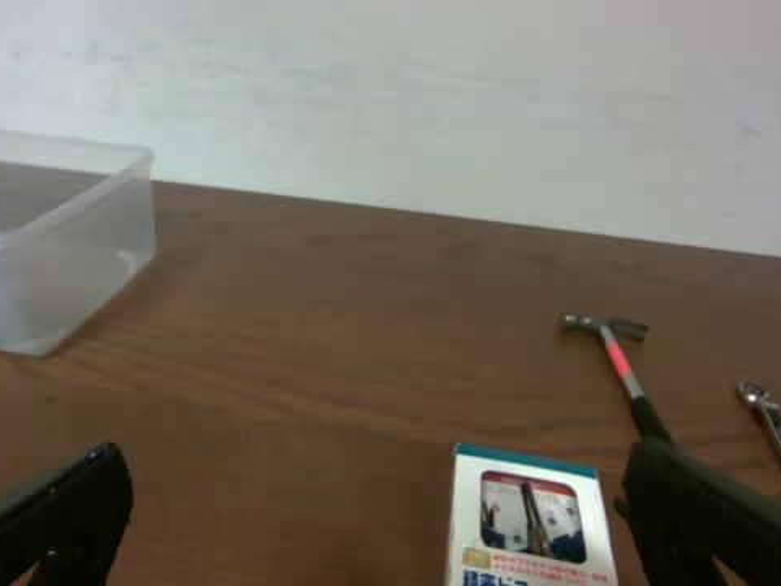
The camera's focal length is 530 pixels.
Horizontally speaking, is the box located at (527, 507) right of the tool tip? Yes
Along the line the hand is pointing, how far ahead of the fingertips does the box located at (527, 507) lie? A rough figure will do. The box located at (527, 507): 12 centimetres.
